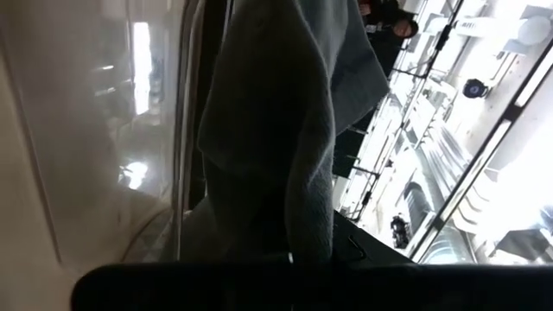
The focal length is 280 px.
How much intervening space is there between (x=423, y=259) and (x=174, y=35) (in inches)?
153.36

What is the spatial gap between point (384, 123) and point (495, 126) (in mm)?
1307

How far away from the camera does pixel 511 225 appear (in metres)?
2.69

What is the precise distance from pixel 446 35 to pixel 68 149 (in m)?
4.18

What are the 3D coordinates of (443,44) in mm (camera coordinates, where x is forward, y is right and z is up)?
(3420, 2038, 1407)

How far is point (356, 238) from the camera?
0.07m

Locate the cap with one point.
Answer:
(276, 130)

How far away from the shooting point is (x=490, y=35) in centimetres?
305.1

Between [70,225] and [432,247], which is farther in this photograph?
[432,247]

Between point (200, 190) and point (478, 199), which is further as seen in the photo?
point (478, 199)

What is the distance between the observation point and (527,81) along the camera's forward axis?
2645 millimetres

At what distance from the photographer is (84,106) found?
6.42 inches

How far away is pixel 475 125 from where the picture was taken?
3.18 m

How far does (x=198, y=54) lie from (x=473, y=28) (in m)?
4.07

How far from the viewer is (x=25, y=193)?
5.80 inches

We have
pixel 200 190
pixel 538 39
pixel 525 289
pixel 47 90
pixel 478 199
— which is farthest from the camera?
pixel 478 199

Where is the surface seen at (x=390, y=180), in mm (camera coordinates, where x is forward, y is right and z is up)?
(4059, 1634, -327)

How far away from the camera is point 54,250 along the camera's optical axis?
182mm
